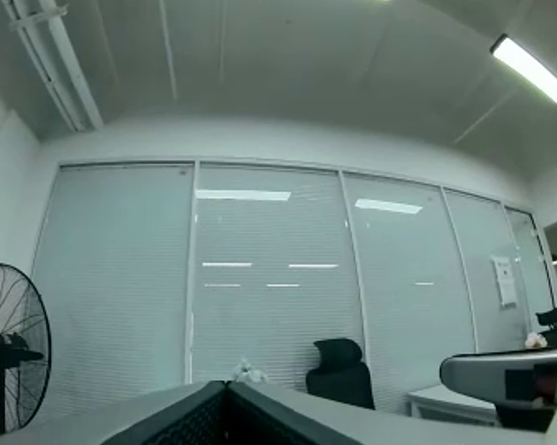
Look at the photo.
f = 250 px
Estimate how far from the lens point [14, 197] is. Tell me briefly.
Point [14, 197] appears at a camera distance of 118 cm.
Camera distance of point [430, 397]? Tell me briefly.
From where the picture was taken, point [430, 397] is about 123 cm away.
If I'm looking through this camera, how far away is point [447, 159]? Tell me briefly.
The depth of point [447, 159] is 260 cm.
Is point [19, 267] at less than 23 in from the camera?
no
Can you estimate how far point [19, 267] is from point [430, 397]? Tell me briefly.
The estimated distance from point [19, 267] to point [430, 397] is 279 cm.
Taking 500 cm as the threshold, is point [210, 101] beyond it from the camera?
no
